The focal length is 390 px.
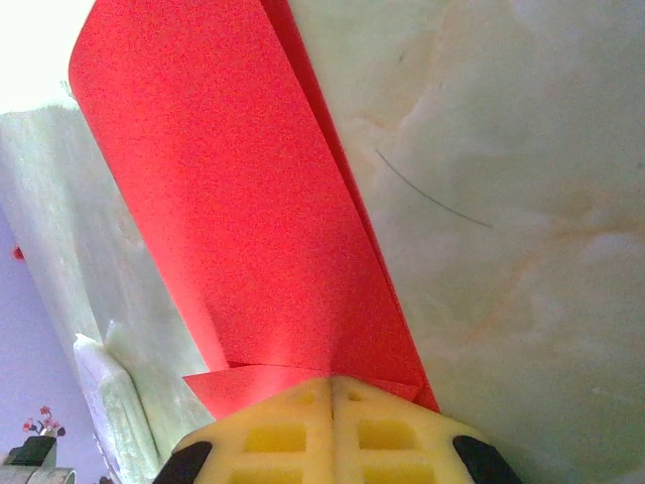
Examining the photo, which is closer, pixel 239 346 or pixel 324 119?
pixel 324 119

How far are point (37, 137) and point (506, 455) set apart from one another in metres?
0.29

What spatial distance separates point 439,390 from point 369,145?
4.5 centimetres

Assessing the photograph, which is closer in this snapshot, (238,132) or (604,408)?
(604,408)

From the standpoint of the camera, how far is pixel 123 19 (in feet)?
0.33

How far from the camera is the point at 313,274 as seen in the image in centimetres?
8.5

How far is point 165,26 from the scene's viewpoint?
89mm

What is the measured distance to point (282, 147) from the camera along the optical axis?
0.08m

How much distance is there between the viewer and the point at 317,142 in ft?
0.23

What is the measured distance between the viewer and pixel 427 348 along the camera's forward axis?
7.0cm

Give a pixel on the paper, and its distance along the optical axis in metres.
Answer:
[253,223], 0.094 metres

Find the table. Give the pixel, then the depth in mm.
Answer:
[524, 202], 50 mm

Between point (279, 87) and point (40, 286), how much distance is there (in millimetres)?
581

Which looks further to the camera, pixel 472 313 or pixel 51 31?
pixel 51 31

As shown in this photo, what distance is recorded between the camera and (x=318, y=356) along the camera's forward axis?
0.09 meters

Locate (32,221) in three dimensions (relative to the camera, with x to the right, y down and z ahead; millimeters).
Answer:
(-280, -20, 372)

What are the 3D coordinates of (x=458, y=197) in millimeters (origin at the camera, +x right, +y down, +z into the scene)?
(19, -7, 57)

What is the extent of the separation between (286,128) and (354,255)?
2.8 cm

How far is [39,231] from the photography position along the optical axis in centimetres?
35.6
